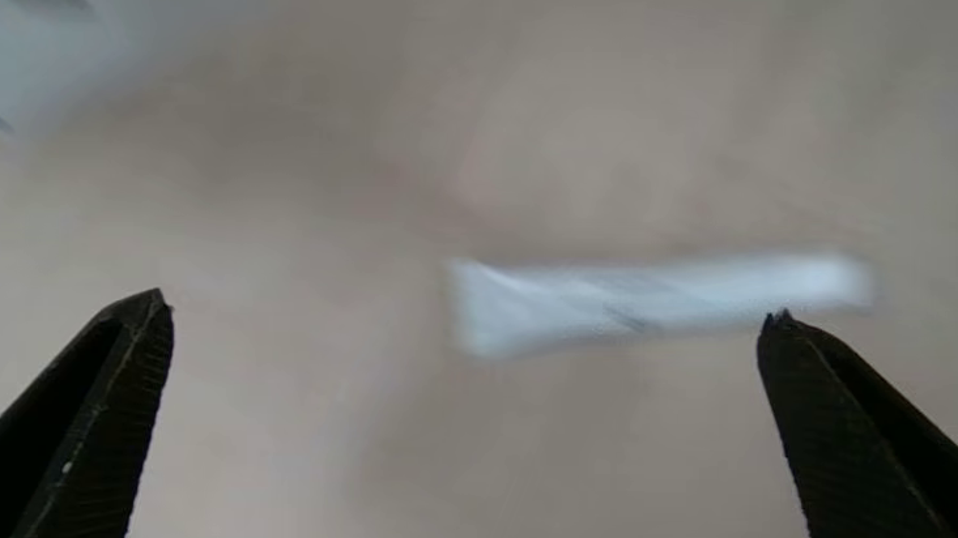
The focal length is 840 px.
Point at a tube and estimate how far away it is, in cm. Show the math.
Position in the image: (655, 295)
Opposite edges: (453, 310), (870, 299)
Span in pixels = sqrt((870 - 453)^2 + (310 - 299)^2) = 417 px
True span ≈ 7.8 cm
Distance from the camera = focal length * true span / span in pixels = 840 * 7.8 / 417 = 15.7 cm
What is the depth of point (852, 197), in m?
0.152
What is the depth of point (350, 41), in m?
0.184
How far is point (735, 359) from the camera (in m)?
0.164
